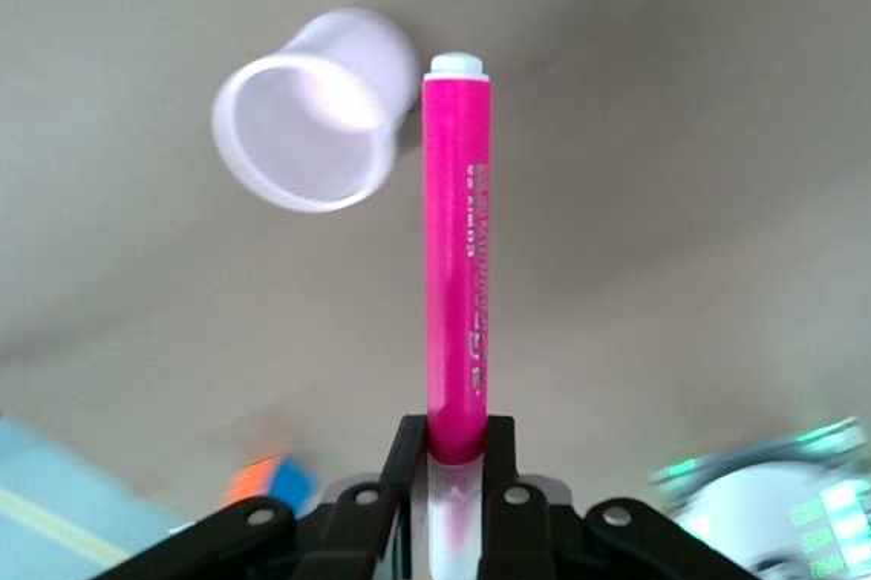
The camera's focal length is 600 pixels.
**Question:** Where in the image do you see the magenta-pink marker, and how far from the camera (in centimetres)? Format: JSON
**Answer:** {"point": [458, 265], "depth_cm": 13.2}

